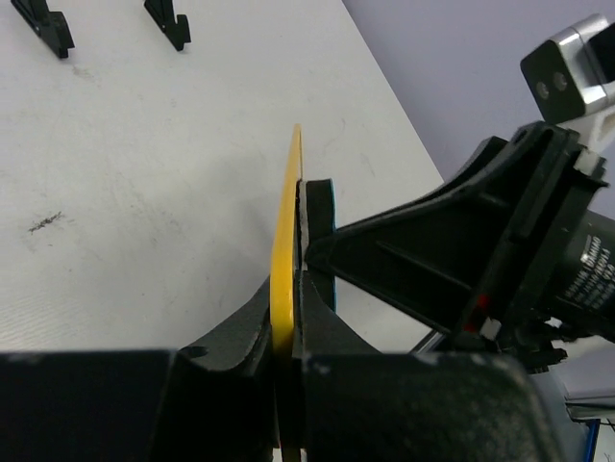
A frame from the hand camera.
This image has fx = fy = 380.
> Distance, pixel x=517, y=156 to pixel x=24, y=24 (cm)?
44.9 cm
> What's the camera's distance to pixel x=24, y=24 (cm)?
36.2 cm
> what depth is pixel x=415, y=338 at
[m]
0.534 m
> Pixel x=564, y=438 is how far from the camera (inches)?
26.7 in
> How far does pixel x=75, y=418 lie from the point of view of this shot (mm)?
31 mm
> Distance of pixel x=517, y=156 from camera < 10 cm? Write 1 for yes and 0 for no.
0
